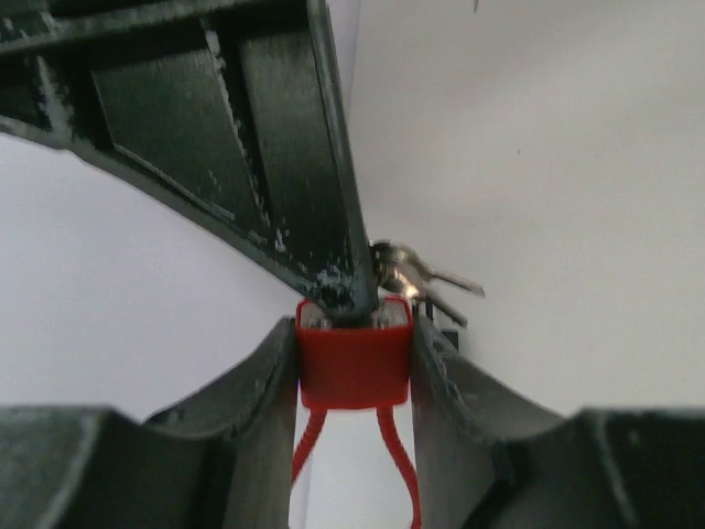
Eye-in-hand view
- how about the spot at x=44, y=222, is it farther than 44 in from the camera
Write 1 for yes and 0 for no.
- 0
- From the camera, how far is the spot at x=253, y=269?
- approximately 73.3 cm
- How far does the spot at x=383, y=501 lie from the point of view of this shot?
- approximately 61.6 cm
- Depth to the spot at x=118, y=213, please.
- approximately 63.5 cm
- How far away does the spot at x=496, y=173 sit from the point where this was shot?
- approximately 47.7 cm
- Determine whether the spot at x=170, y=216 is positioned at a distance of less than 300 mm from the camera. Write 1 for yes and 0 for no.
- 0
